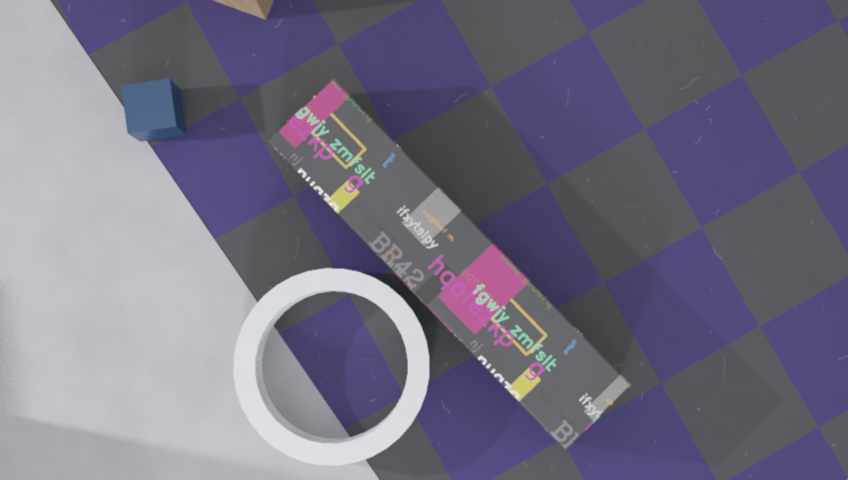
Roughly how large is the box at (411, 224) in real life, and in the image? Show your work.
True span ≈ 20.8 cm
Endpoints: (300, 110), (598, 417)
Span in pixels = √((598 − 300)² + (417 − 110)²) = 428 px
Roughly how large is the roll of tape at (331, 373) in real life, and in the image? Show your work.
True span ≈ 9.6 cm
Endpoints: (331, 269), (331, 464)
Span in pixels = 464 − 269 = 195 px
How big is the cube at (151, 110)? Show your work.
True span ≈ 2.8 cm
Endpoints: (125, 114), (182, 106)
Span in pixels = √((182 − 125)² + (114 − 106)²) = 58 px
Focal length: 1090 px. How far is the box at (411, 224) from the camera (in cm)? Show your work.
Depth = focal length × true span / span in pixels = 1090 × 20.8 / 428 = 53.0 cm
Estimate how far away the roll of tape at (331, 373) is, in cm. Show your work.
Depth = focal length × true span / span in pixels = 1090 × 9.6 / 195 = 53.7 cm
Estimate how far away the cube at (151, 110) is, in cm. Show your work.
Depth = focal length × true span / span in pixels = 1090 × 2.8 / 58 = 52.6 cm
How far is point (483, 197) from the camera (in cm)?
56.9
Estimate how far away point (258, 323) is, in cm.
53.9
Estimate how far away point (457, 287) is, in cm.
52.7
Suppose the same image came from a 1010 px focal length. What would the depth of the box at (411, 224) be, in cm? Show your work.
Depth = focal length × true span / span in pixels = 1010 × 20.8 / 428 = 49.1 cm
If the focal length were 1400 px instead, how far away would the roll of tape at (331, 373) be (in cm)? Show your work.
Depth = focal length × true span / span in pixels = 1400 × 9.6 / 195 = 68.9 cm
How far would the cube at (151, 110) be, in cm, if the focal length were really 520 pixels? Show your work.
Depth = focal length × true span / span in pixels = 520 × 2.8 / 58 = 25.1 cm
